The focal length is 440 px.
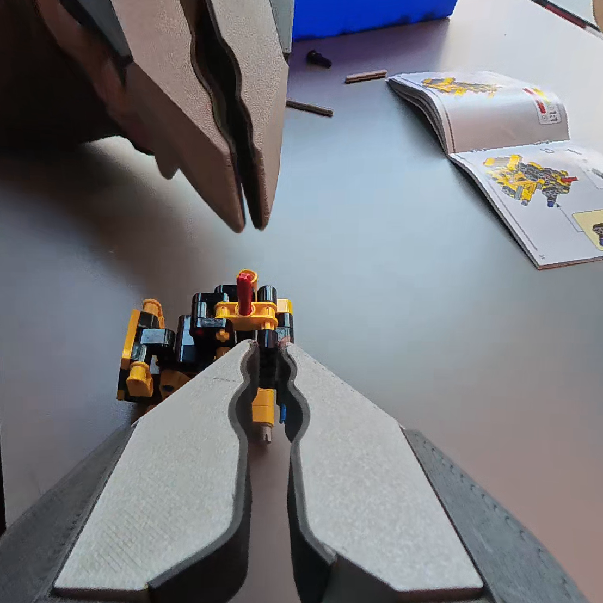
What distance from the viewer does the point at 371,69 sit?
445mm

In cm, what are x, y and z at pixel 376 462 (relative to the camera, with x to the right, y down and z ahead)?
(1.5, 3.3, 8.3)

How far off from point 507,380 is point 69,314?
0.22m

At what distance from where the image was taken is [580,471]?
0.606 feet

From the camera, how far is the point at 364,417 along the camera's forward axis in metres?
0.10

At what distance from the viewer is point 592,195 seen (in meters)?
0.32

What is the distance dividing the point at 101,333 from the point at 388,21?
1.460 ft

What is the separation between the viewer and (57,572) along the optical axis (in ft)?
0.18

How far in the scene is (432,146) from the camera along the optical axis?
0.36 metres

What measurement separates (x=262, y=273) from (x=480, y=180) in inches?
6.52

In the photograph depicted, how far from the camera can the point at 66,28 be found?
0.23m

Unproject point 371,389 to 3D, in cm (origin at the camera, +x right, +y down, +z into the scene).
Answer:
(3.2, 4.4, 20.5)

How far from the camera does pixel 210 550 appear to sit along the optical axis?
0.06m

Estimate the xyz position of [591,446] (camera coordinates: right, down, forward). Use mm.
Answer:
(127, 67, 194)

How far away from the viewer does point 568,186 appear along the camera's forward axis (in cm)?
32.5
